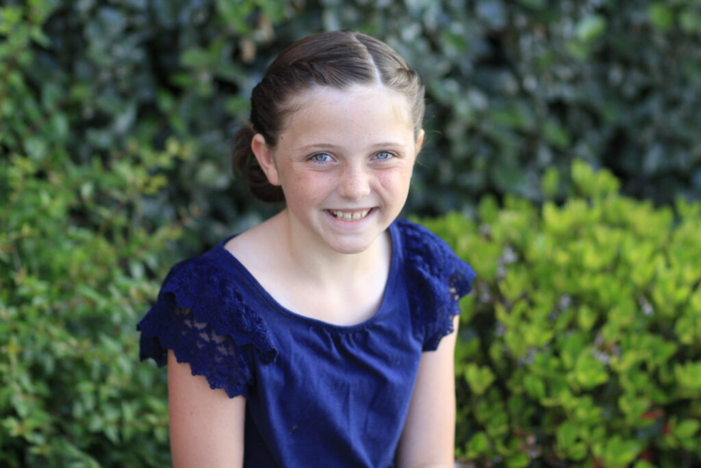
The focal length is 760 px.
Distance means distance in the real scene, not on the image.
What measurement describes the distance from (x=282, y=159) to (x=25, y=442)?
1.25m

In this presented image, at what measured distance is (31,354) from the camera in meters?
2.12

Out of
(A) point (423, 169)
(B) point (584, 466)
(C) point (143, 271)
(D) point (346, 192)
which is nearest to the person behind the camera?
(D) point (346, 192)

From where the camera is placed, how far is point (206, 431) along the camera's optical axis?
1.69 metres

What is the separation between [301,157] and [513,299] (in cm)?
112

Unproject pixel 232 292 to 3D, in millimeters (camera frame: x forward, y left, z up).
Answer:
(1687, 260, -130)

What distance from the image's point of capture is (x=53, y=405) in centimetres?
225

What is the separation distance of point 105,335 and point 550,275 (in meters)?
1.43

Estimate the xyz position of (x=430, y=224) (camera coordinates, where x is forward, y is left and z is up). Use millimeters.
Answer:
(2963, -312, 37)

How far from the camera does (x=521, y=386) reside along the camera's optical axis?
7.52 feet

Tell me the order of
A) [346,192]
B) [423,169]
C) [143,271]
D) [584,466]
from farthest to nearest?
1. [423,169]
2. [143,271]
3. [584,466]
4. [346,192]

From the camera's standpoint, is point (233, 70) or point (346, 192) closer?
point (346, 192)

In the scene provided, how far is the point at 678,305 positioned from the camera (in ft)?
7.89

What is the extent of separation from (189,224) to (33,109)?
0.70 metres

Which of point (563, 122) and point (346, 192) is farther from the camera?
point (563, 122)

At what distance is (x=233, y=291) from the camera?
1690 millimetres

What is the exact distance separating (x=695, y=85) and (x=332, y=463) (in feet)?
10.9

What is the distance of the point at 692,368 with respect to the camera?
225 cm

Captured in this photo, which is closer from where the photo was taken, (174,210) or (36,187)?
(36,187)

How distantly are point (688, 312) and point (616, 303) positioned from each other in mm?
207

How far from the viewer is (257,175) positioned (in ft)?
6.50

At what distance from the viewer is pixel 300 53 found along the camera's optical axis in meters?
1.65

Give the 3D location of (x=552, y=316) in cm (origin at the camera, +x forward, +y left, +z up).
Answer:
(245, -65, -27)
